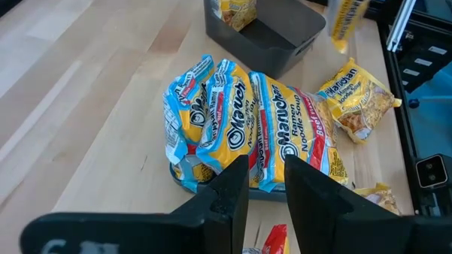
> Measure the gap from the fingertips to the yellow Maruchan packet seen at (359, 98). (in millimetres) Answer in a sentence.
The yellow Maruchan packet seen at (359, 98) is located 360 millimeters from the end effector's fingertips.
